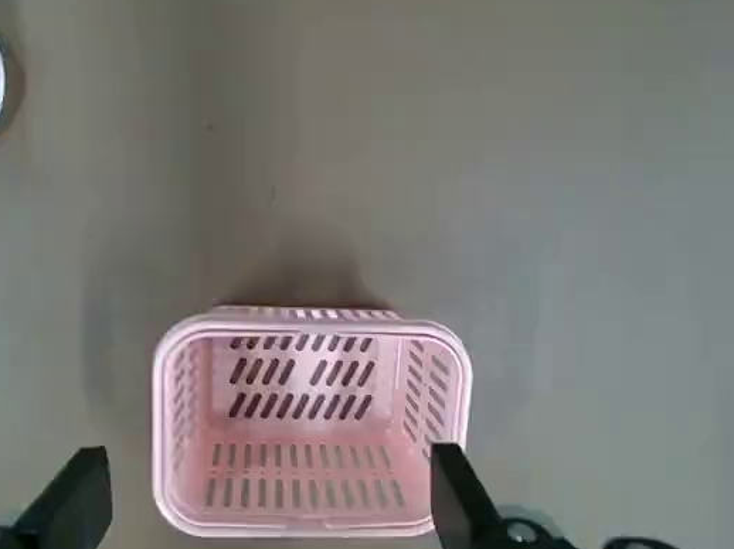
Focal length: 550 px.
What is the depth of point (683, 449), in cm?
67.0
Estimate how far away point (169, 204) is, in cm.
59.0
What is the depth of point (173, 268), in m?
0.601
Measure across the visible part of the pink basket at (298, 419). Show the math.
True span ≈ 27.7 cm
Edges: (153, 422), (466, 422)
Apparent span = 466 - 153 = 313 px
